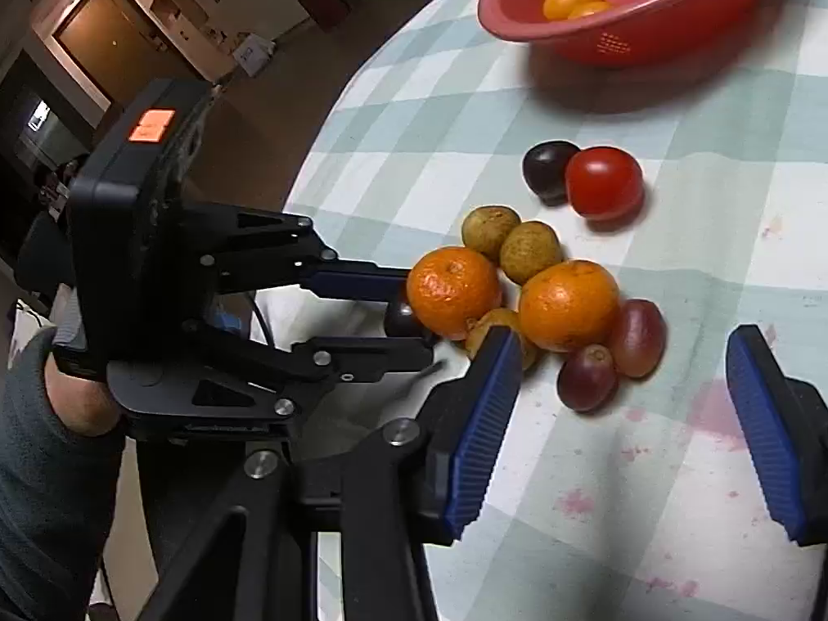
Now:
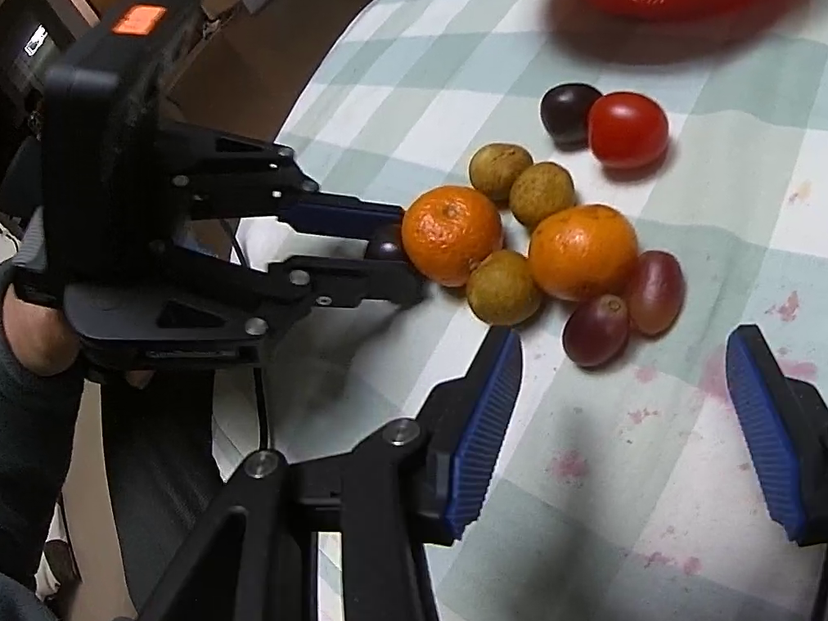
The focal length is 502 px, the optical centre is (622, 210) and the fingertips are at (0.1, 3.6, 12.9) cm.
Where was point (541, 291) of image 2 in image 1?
[533, 345]
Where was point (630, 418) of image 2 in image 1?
[624, 456]
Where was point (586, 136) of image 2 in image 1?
[565, 193]
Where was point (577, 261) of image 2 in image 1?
[560, 318]
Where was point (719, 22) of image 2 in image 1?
[687, 62]
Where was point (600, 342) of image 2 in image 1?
[590, 389]
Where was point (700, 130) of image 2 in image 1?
[674, 175]
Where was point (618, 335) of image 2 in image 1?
[606, 382]
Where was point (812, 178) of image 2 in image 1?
[783, 211]
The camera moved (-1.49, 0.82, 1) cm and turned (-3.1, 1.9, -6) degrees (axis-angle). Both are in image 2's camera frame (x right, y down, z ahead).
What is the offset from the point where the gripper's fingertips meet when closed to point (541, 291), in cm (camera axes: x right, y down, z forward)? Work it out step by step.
In image 1: (533, 345)
Lens distortion: small
Without the rotation = (533, 345) rotated by (3.1, -1.9, 6) degrees = (505, 306)
Shift in x = 505 - 541 = -36 px
Pixels from centre = 505 - 622 = -117 px
Depth = (focal length · move right - pixels from centre · move ahead) / shift = (502 · (-1.49) - (-117) · 1) / (-36) = (-747.98 - (-117)) / (-36) = -630.98 / (-36) = 17.5 cm
Right of the camera = (x - centre x) · depth / focal length = (541 - 622) · 17.5 / 502 = -2.8 cm
Down from the camera = (y - centre y) · depth / focal length = (291 - 210) · 17.5 / 502 = 2.8 cm
Offset = (right, down, depth) - fingertips = (-2.8, 2.8, 17.5) - (0.1, 3.6, 12.9) = (-2.9, -0.8, 4.6) cm
If I closed now, would that point be between the fingertips? no
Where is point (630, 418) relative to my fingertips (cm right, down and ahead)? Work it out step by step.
In image 1: (624, 456)
Lens distortion: large, but it mostly cancels out here
Without the rotation = (624, 456) rotated by (3.1, -1.9, 6) degrees = (584, 422)
Shift in x = 584 - 630 = -46 px
Pixels from centre = 584 - 622 = -38 px
Depth = (focal length · move right - pixels from centre · move ahead) / shift = (502 · (-1.49) - (-38) · 1) / (-46) = (-747.98 - (-38)) / (-46) = -709.98 / (-46) = 15.4 cm
Right of the camera ≈ 0.3 cm
Down from the camera ≈ 6.8 cm
Offset = (right, down, depth) - fingertips = (0.3, 6.8, 15.4) - (0.1, 3.6, 12.9) = (0.2, 3.2, 2.5) cm
If I closed now, would that point be between the fingertips? no
